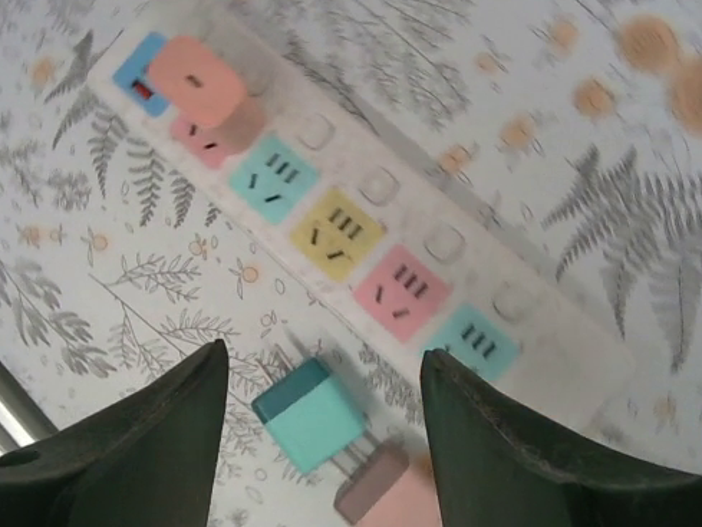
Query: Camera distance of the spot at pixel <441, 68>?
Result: About 30.8 cm from the camera.
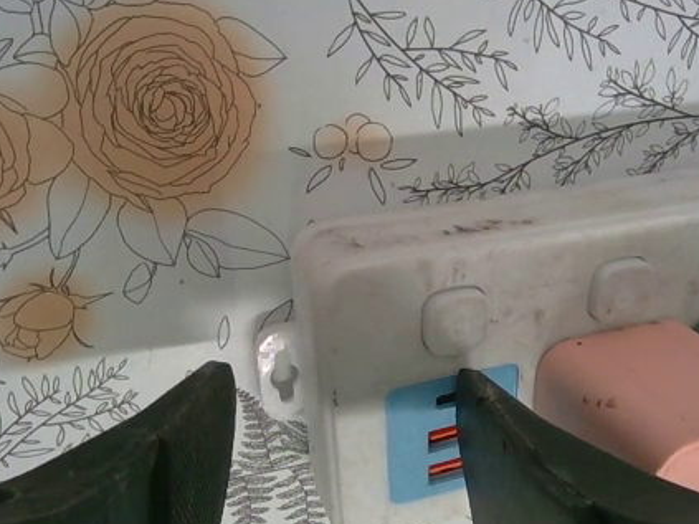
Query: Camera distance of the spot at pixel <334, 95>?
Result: About 14.9 cm from the camera.
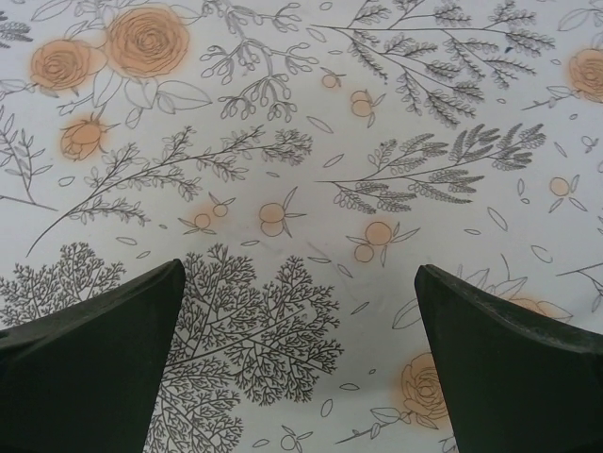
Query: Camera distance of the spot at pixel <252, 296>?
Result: About 15.7 cm from the camera.
